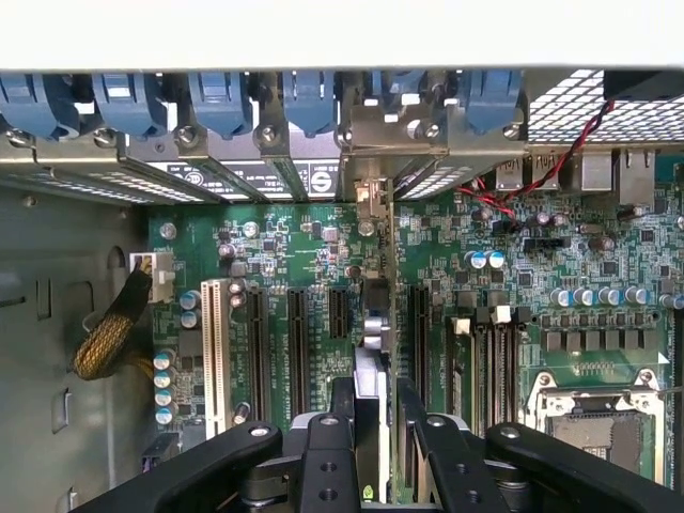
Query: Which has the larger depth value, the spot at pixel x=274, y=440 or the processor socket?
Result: processor socket
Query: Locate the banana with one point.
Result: banana not visible
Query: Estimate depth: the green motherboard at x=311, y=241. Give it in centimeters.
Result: 22
